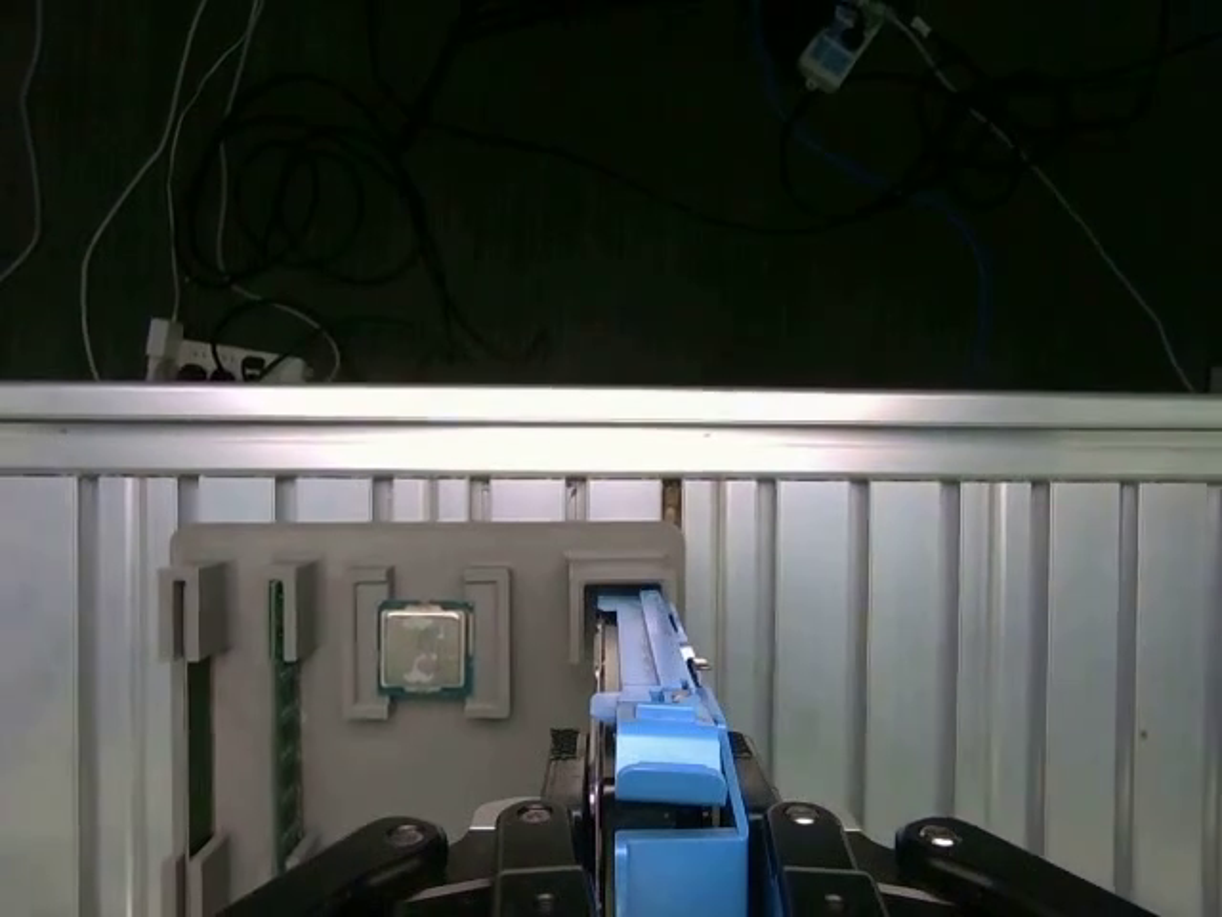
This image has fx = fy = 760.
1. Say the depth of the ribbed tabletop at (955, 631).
about 321 mm
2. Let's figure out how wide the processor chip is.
about 35 mm
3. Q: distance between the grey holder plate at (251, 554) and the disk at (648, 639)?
about 180 mm
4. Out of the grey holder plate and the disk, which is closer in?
the disk
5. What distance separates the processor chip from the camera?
about 291 mm
